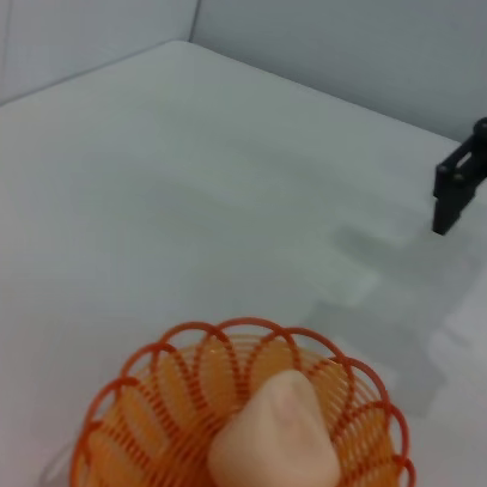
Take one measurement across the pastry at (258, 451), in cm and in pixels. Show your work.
Physical size: about 5.2 cm
Endpoints: (208, 469), (327, 429)
Size in the image = sqrt((327 - 208)^2 + (469 - 429)^2) = 126 px
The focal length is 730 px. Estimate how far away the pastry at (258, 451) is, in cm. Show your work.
Depth = focal length * physical size / size in the image = 730 * 5.2 / 126 = 30.1 cm
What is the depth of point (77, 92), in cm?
69.2
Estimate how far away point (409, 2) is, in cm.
86.0
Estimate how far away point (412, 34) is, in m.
0.873
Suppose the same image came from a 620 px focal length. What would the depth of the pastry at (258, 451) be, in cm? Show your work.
Depth = focal length * physical size / size in the image = 620 * 5.2 / 126 = 25.6 cm
